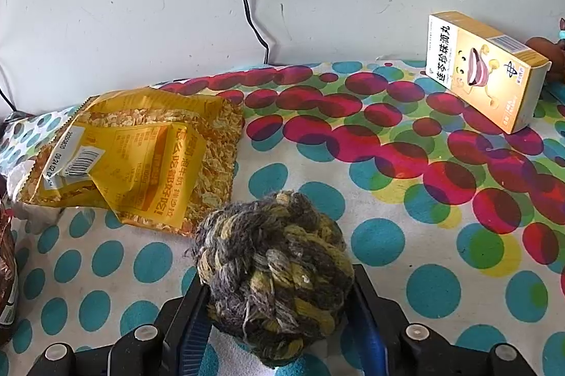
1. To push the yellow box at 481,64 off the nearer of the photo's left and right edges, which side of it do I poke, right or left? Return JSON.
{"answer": "left"}
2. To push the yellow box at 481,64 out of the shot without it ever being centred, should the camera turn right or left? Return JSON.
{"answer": "left"}
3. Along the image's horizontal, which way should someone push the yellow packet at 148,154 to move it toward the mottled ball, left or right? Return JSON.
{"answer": "right"}
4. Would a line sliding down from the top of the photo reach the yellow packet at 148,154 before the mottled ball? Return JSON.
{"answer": "yes"}
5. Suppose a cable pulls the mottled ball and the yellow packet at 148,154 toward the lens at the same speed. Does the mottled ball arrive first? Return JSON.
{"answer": "yes"}
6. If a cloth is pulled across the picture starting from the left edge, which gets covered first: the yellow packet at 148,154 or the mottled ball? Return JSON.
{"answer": "the yellow packet"}
